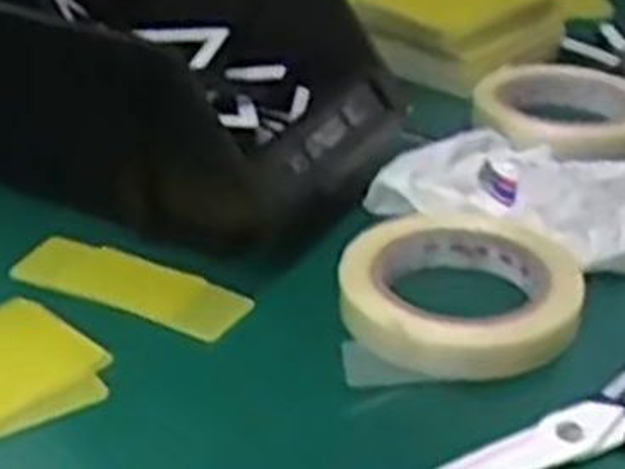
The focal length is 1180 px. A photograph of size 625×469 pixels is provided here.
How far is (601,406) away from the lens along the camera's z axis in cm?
51.2

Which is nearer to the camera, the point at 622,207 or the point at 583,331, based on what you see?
the point at 583,331

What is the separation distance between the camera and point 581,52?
0.862 m

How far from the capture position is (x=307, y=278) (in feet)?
1.917

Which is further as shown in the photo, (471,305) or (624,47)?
(624,47)

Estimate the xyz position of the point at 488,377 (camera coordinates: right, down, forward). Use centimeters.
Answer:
(7.9, 6.4, 53.9)

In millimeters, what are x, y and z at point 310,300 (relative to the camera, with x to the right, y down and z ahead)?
(-1, 32, 571)

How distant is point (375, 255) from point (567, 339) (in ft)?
0.324

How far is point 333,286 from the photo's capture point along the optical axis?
22.38 inches

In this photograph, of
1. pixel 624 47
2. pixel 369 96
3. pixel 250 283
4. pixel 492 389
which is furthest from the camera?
pixel 624 47

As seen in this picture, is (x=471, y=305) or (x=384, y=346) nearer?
(x=384, y=346)

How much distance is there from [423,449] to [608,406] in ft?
0.269

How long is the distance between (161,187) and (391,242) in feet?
0.396

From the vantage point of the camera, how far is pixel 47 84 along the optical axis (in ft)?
1.937

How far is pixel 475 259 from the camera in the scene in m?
0.611

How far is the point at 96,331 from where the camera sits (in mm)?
557

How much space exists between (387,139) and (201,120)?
0.155 meters

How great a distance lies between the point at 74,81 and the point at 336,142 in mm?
144

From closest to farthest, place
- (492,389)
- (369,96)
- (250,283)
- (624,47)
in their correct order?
(492,389), (250,283), (369,96), (624,47)

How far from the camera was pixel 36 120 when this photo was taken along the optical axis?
0.611m

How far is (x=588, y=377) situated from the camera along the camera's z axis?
0.551m

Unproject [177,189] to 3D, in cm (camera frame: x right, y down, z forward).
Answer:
(-6.9, -2.3, 59.9)

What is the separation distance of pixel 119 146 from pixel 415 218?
162 mm
